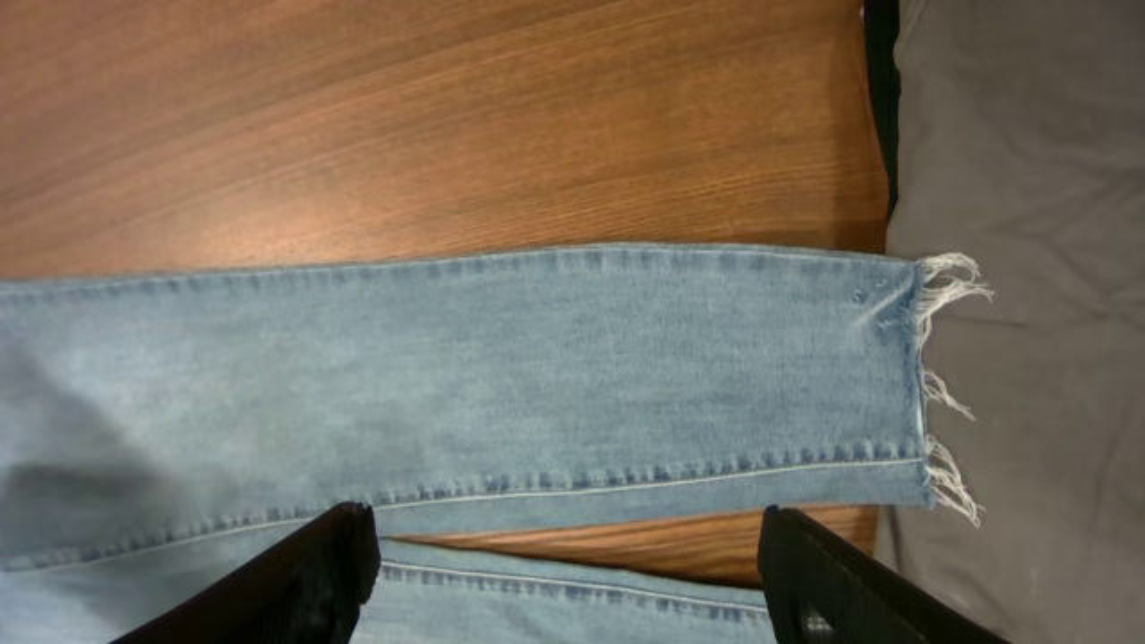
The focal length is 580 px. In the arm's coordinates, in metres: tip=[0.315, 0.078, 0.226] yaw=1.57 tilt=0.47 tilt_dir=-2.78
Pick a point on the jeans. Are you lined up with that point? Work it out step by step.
Jeans: pixel (618, 381)
Going straight down, the gripper lands at: (642, 387)
Error right in the picture ≈ -0.014 m
Error up in the picture ≈ 0.002 m
Picture right, in the arm's axes = (cos(yaw), sin(yaw)) = (cos(1.57), sin(1.57)) = (0.001, 1.000)
Picture up, in the arm's axes = (-sin(yaw), cos(yaw)) = (-1.000, 0.001)
Move = error right × picture right + error up × picture up = -0.014 × (0.001, 1.000) + 0.002 × (-1.000, 0.001) = (-0.002, -0.014) m
Goal = tip + move = (0.315, 0.078) + (-0.002, -0.014) = (0.313, 0.064) m
Length of the move = √((-0.002)² + (-0.014)²) = 0.014 m
Lined up (within 0.02 m)? 0.014 < 0.02, so yes
